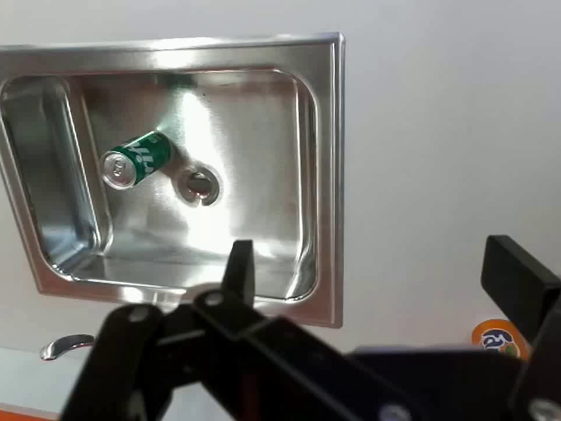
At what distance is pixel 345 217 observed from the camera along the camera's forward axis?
20.21 inches

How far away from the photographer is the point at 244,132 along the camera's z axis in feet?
2.010

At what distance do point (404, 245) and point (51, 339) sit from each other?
2.009ft

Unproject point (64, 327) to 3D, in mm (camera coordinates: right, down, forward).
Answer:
(-359, 194, 719)

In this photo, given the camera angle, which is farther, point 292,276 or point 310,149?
point 292,276

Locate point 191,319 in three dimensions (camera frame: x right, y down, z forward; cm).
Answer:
(-2.4, 2.9, 11.4)

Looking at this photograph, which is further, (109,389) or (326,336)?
(326,336)

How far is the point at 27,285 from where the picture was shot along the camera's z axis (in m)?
0.703

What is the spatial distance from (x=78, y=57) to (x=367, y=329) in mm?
493

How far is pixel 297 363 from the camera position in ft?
0.277

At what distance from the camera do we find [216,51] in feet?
1.528

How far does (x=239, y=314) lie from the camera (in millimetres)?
109

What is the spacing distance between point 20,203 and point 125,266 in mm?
174

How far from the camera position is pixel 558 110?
41.3cm

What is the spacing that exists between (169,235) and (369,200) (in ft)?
1.201

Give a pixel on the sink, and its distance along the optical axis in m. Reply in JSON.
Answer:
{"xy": [329, 193], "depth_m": 0.502}

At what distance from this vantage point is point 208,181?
2.181 ft

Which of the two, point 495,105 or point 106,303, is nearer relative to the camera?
point 495,105
